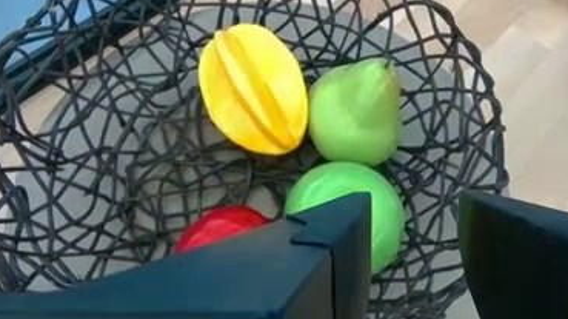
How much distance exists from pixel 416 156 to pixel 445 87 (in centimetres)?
6.4

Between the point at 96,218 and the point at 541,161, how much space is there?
1.191ft

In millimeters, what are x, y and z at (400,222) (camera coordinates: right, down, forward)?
(78, 42, 327)

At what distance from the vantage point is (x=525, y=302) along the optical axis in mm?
74

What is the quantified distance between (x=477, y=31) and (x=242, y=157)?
26.7 centimetres

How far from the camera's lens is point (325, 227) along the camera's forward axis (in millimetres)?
74

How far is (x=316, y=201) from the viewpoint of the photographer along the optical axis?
0.323m

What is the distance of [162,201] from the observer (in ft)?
1.298

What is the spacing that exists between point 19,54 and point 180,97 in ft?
0.480

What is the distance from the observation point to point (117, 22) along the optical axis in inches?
16.70

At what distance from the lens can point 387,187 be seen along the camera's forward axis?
1.080 ft

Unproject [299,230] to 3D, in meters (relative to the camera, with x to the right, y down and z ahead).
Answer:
(0.002, 0.010, 0.073)

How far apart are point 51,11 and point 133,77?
0.292 feet

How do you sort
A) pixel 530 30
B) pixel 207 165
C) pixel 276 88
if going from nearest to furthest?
pixel 276 88
pixel 207 165
pixel 530 30

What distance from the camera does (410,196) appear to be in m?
0.379

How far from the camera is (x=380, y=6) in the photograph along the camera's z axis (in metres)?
0.488

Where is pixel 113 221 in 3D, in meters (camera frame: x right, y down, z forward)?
(-0.121, 0.044, 0.387)

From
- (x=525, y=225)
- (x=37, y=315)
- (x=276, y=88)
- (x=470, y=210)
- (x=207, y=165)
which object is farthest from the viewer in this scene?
(x=207, y=165)

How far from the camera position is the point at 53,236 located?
368 millimetres

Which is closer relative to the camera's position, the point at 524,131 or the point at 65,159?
the point at 65,159

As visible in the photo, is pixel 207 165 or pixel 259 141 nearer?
pixel 259 141

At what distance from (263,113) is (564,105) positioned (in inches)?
11.46

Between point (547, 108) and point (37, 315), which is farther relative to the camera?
point (547, 108)
